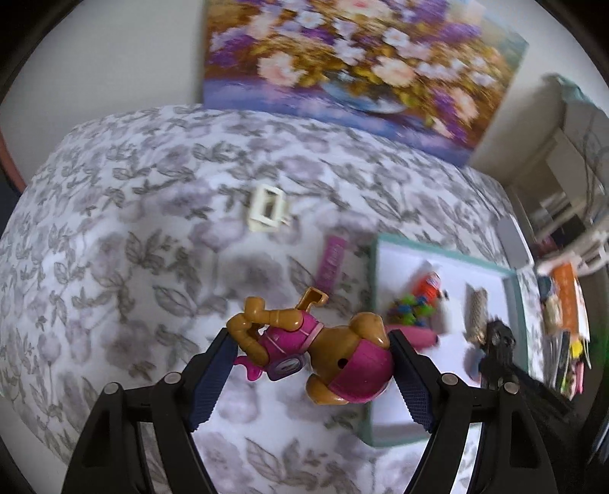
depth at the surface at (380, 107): 13.8 in
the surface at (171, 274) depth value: 8.9 in
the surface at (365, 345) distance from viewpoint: 3.6 in
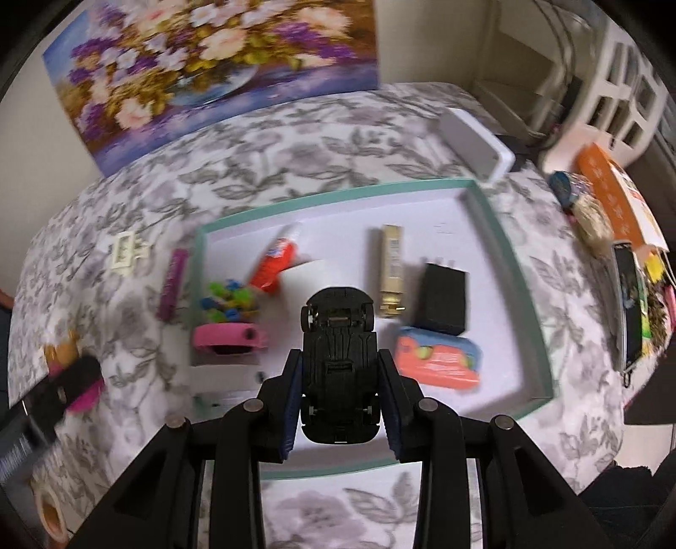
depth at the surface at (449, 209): 9.7 in
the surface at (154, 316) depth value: 9.0 in
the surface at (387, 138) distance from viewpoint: 11.5 in
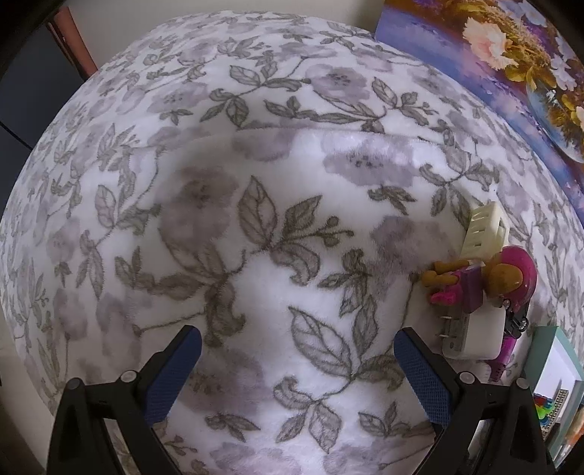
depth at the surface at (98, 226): 5.9 in
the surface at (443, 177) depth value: 6.3 in
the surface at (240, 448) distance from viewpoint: 4.1 in
